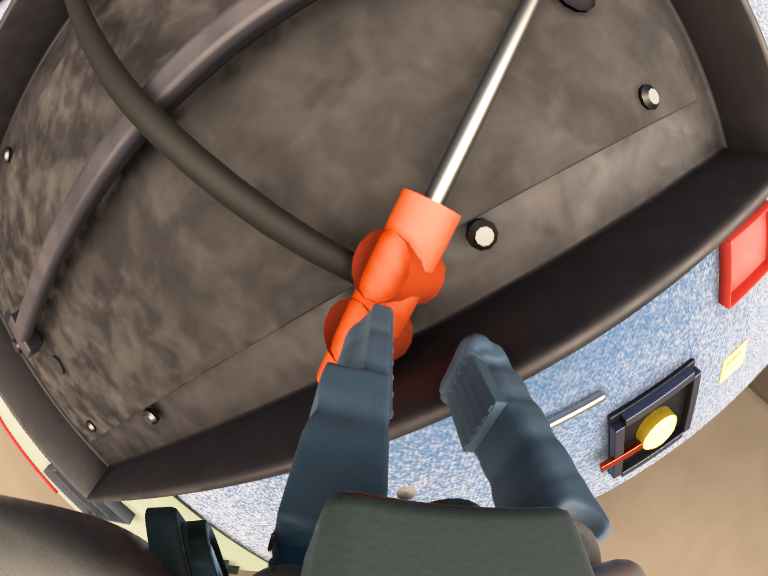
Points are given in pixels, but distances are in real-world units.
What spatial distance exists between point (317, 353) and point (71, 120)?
0.307 metres

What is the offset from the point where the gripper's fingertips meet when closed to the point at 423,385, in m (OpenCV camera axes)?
(0.021, 0.031, 0.023)

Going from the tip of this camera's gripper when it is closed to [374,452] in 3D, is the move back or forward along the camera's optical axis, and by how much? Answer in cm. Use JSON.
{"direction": "back", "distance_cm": 8.5}

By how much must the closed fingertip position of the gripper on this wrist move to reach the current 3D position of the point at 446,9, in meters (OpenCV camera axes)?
(0.037, -0.191, -0.010)

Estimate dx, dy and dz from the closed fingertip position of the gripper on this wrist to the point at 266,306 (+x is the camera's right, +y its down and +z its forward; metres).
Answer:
(-0.082, -0.011, 0.061)

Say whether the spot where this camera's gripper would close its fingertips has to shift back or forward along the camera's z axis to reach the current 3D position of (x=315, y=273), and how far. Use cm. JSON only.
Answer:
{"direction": "forward", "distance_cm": 5.2}

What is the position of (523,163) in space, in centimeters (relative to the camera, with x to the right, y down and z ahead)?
(8.5, -7.6, 17.3)

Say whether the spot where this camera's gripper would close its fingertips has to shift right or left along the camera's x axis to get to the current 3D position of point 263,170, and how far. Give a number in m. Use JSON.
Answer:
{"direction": "left", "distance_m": 0.075}

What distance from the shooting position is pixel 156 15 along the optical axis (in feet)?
0.430

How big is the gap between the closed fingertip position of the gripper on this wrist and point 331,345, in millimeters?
45

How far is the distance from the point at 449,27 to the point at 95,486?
0.708 metres

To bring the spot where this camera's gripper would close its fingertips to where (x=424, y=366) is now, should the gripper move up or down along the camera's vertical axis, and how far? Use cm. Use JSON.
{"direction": "down", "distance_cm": 2.4}

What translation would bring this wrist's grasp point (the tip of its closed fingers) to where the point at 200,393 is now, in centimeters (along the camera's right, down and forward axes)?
(-17.3, 7.6, 10.7)

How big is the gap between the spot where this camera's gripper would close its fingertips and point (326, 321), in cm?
4.6

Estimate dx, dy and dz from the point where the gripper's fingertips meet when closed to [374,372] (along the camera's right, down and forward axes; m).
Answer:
(-0.004, 0.001, -0.057)

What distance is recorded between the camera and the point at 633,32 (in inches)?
5.04

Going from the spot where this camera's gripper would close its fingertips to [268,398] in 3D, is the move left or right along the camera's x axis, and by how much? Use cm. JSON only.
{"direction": "left", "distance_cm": 10.0}

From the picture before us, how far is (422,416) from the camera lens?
0.154m

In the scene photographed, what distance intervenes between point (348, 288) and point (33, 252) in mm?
367

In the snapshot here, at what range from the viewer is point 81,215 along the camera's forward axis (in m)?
0.153
